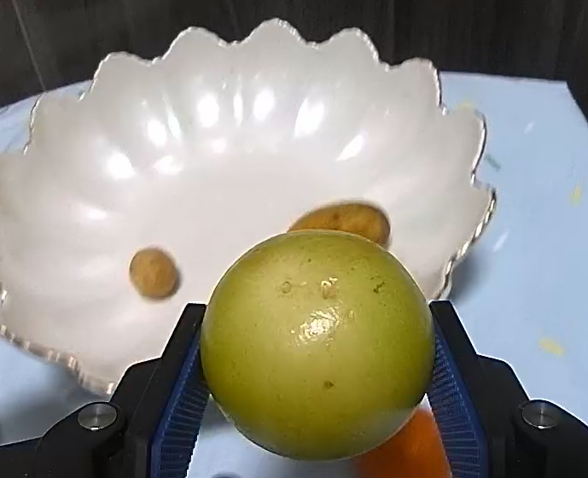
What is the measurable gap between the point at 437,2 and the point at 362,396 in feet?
1.84

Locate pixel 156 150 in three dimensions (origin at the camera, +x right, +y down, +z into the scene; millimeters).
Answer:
(-97, -61, 358)

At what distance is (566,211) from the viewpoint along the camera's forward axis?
0.977ft

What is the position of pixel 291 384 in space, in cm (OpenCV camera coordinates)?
(-0.1, 2.4, 8.6)

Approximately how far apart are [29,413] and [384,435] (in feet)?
0.73

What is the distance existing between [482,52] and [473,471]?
20.52 inches

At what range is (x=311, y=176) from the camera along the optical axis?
340 mm

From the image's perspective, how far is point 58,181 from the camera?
12.36 inches

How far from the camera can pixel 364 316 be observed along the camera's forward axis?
0.285ft

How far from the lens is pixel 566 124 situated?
348 mm

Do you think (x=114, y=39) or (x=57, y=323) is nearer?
(x=57, y=323)

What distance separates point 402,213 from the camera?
0.30 metres

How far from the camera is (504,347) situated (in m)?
0.25

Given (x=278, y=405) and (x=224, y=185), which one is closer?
(x=278, y=405)

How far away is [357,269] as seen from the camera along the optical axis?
9.2 cm

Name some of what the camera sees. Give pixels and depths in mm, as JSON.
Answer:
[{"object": "small round tan fruit", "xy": [154, 272], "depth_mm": 269}, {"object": "smooth yellow-green citrus fruit", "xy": [316, 345], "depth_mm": 86}]

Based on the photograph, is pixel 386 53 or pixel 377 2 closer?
pixel 377 2

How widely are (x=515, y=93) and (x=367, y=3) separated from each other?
0.30m
